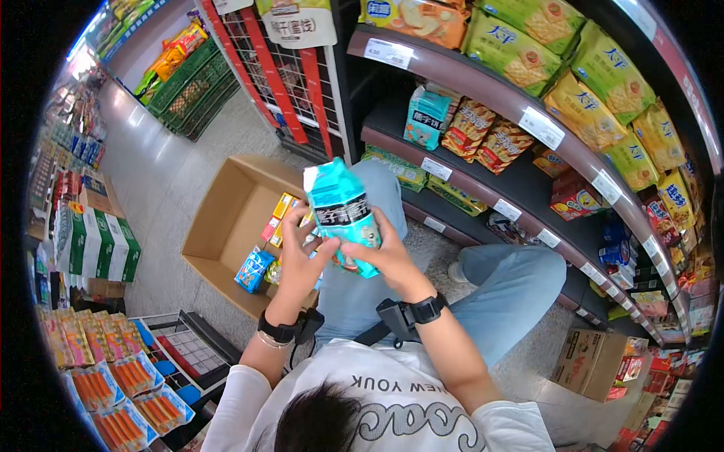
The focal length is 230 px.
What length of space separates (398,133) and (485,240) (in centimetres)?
50.4

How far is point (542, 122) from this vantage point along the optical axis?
0.267 metres

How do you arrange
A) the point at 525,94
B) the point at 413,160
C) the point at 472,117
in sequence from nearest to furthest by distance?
the point at 525,94
the point at 472,117
the point at 413,160

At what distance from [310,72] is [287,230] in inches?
12.60

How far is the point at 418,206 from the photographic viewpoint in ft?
2.826

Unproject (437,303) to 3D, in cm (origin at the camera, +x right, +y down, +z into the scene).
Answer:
(8.6, 11.2, 31.8)

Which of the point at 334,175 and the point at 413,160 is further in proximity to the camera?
the point at 413,160

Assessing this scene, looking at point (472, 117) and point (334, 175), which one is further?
point (472, 117)

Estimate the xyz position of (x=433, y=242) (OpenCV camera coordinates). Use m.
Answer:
(0.224, 0.065, 0.930)

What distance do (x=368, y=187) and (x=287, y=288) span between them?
0.233 meters

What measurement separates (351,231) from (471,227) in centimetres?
63.3

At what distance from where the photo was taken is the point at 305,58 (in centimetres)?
34.3

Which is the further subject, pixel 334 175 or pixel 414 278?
pixel 414 278

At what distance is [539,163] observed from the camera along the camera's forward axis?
1.830 feet

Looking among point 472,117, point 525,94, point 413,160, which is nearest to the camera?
point 525,94

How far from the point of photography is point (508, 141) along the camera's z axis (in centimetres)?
44.7

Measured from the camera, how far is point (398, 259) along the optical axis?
32.1cm

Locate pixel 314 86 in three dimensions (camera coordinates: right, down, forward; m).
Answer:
(-0.134, -0.295, 0.413)

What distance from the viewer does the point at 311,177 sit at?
0.320 metres

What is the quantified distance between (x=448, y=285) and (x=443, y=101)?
0.724 meters

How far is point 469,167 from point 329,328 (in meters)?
0.520

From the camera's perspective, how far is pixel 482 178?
571mm

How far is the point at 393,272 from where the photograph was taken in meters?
0.314
